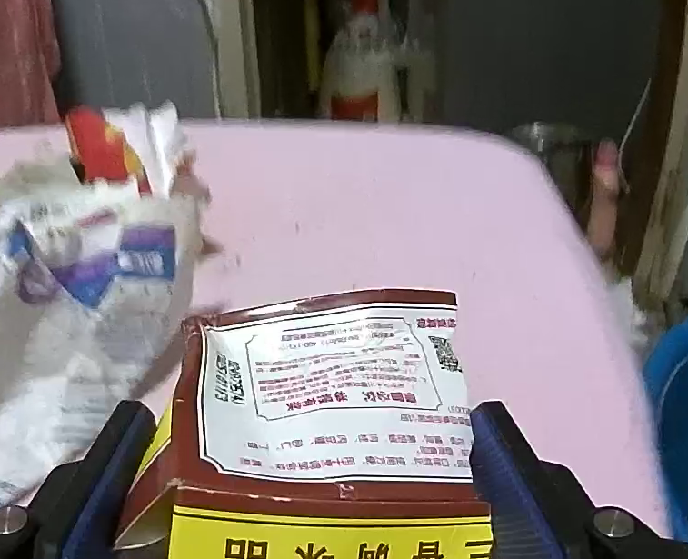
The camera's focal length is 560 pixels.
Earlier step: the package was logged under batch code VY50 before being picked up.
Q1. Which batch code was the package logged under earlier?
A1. The package was logged under batch code VY50.

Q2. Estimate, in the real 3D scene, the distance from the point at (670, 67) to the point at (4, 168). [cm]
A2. Approximately 91.7 centimeters.

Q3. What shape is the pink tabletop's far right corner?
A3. The corner is rounded.

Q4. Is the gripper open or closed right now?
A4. Partly open, around a box.

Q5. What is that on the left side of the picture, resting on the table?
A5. It is a crumpled white plastic bag or packet with purple and blue printing.

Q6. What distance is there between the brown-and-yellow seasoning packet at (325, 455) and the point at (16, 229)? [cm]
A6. Approximately 10.1 centimeters.

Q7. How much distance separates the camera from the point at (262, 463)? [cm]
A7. Approximately 9.2 centimeters.

